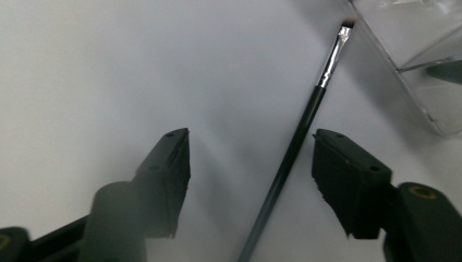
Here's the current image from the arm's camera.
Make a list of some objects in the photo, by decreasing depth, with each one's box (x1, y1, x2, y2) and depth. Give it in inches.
1. black makeup brush: [238, 17, 355, 262], 4.7 in
2. clear plastic container: [351, 0, 462, 136], 4.3 in

